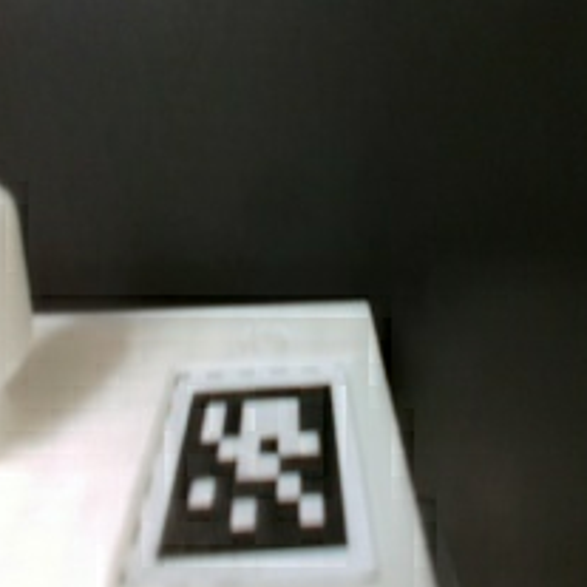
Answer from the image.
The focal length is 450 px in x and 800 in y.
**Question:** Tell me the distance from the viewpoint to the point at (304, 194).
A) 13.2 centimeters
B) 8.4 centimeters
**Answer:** B

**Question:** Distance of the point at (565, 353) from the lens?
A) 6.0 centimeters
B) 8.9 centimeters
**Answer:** B

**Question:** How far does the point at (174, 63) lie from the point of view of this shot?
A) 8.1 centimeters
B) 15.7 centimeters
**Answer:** A

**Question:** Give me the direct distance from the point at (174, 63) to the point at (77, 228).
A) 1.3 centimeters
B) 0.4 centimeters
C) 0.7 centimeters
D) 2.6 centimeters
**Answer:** D

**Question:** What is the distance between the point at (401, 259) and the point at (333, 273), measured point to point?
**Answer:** 1.3 centimeters

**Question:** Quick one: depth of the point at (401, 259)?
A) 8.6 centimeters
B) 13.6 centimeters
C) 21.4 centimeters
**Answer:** A

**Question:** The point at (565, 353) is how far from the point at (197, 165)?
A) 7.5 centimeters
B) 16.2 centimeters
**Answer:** A

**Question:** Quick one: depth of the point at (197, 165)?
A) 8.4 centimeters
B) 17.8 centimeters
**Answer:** A

